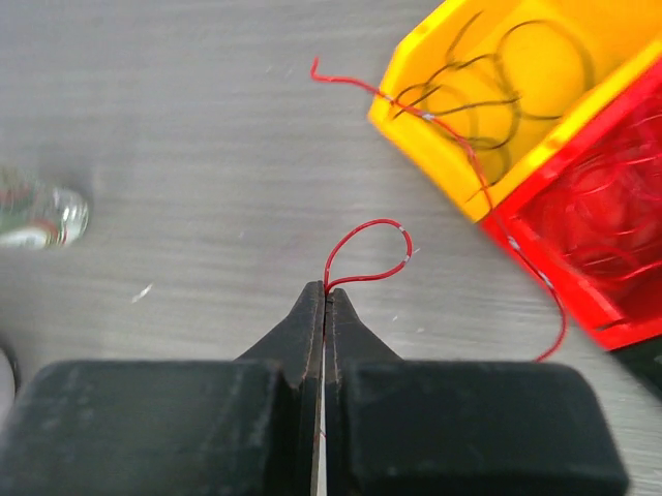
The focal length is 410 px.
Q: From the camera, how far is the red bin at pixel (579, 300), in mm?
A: I'd say 265mm.
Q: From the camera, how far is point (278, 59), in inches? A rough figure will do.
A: It's about 15in away.
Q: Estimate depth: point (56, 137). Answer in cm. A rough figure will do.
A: 42cm from the camera.
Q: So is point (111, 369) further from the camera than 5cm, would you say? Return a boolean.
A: False
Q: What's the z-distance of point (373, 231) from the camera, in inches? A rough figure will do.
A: 13in.
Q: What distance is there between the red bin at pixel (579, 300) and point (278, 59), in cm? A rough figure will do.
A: It comes to 32cm.
